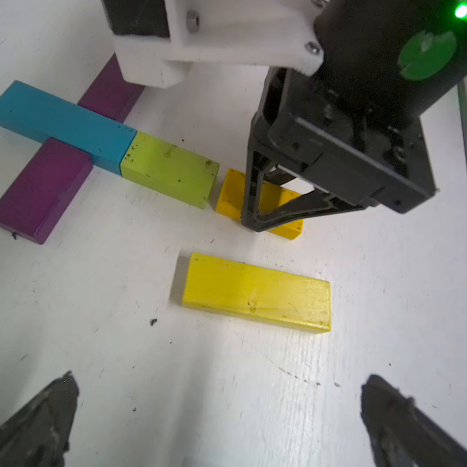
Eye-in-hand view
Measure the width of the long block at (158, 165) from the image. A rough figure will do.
0.03 m
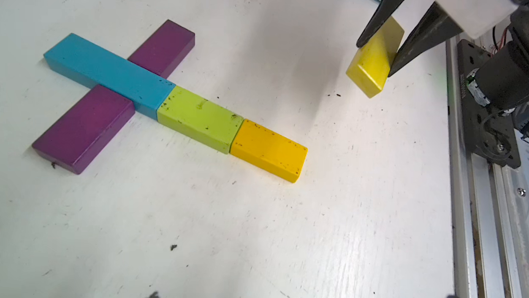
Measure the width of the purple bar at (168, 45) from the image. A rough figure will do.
0.03 m
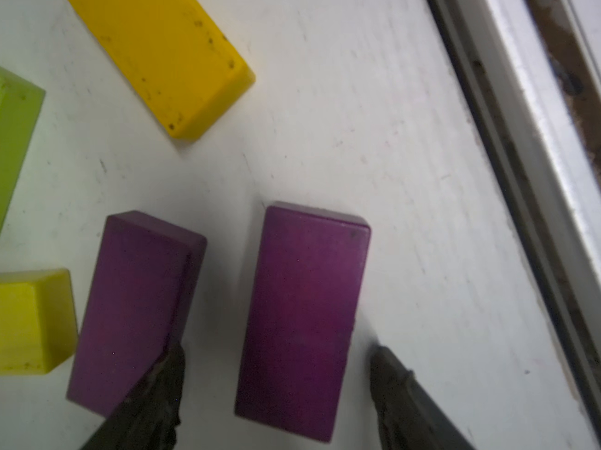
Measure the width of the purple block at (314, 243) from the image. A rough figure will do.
0.03 m
